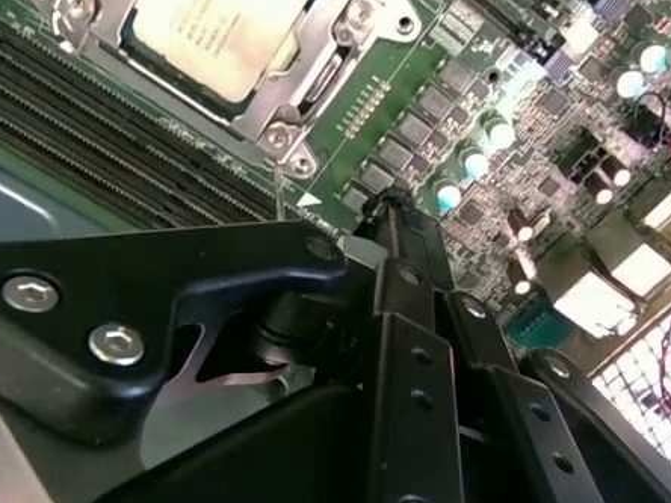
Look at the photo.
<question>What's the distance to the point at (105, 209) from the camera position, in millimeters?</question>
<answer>217</answer>
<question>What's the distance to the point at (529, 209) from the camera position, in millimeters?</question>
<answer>211</answer>
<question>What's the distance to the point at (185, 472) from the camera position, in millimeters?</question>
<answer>67</answer>
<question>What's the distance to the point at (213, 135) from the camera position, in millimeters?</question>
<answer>203</answer>
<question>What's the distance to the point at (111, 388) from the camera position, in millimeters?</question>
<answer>70</answer>
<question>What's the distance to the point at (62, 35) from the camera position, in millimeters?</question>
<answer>188</answer>
